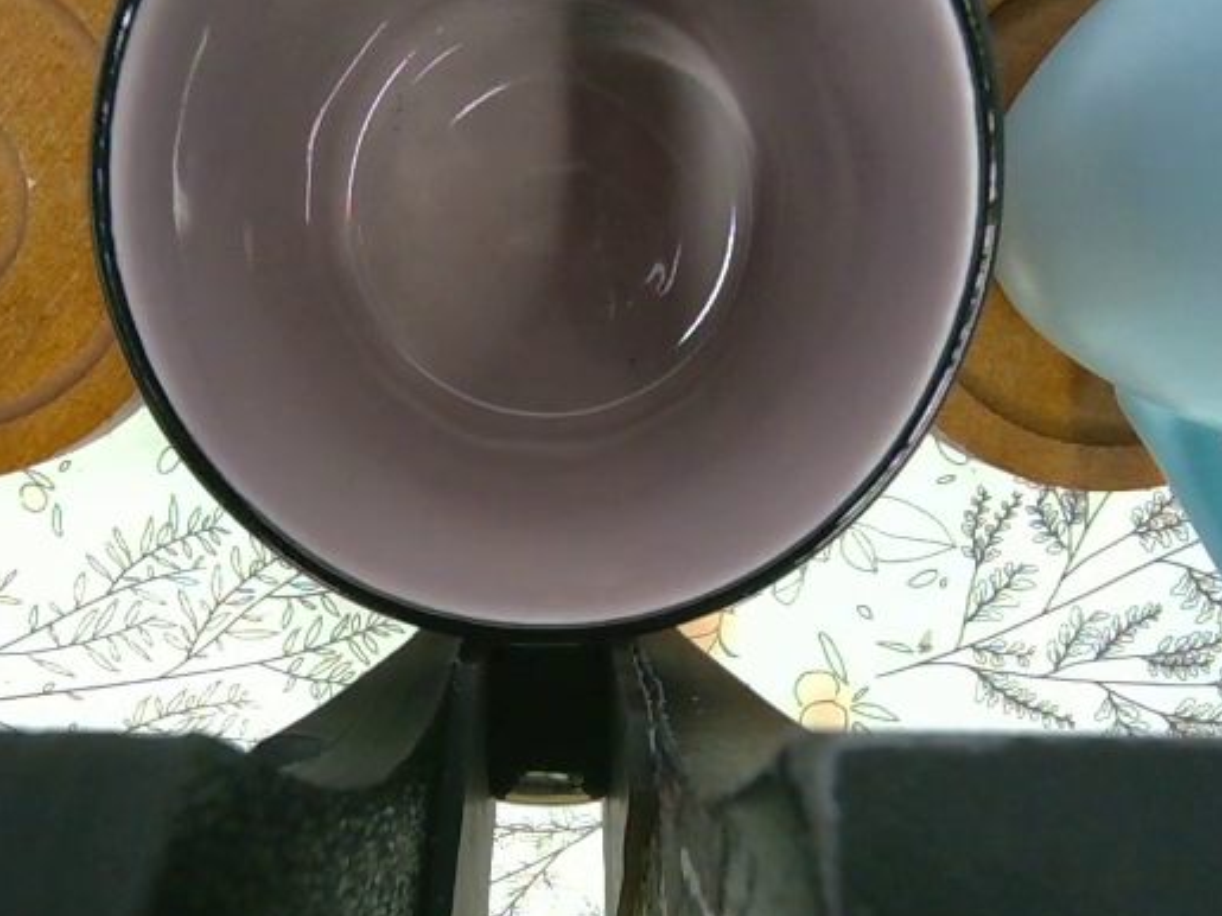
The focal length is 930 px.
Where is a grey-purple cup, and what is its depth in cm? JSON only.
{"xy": [549, 240], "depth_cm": 13.1}
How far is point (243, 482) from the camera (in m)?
0.095
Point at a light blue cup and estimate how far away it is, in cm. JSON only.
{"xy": [1166, 169], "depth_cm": 10.8}
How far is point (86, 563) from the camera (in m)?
0.193
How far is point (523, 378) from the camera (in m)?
0.133
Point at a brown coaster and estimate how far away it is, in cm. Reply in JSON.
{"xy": [1035, 395], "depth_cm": 18.0}
